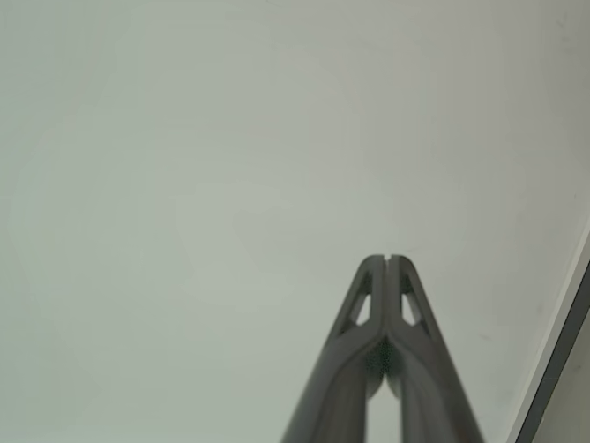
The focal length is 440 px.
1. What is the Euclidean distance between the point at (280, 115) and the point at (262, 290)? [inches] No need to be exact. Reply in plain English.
Straight-line distance, the point at (280, 115) to the point at (262, 290): 13 inches.
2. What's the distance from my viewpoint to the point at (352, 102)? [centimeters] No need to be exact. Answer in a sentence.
From the viewpoint of this photo, the point at (352, 102) is 63 centimeters away.
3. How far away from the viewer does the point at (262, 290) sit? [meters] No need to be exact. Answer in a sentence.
From where the picture was taken, the point at (262, 290) is about 0.82 meters away.
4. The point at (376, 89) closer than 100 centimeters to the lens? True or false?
True
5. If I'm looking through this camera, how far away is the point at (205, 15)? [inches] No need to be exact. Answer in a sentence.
From the lens, the point at (205, 15) is about 24 inches away.
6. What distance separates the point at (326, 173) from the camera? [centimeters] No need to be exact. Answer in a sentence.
The point at (326, 173) sits 69 centimeters from the camera.
